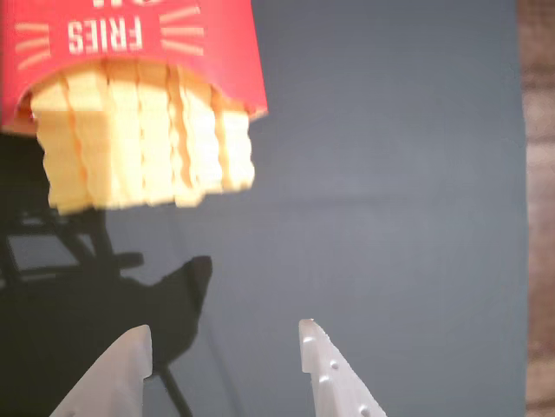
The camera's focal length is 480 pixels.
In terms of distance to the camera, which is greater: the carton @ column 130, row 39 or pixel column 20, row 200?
The more distant is pixel column 20, row 200.

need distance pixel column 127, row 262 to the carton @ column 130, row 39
Approximately 3.9 inches.

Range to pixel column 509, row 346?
Maybe 8.0 inches.

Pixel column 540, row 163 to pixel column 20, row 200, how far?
Just about 9.7 inches.

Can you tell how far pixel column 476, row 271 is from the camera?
It's 7.9 inches away.

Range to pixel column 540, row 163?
Around 8.1 inches.

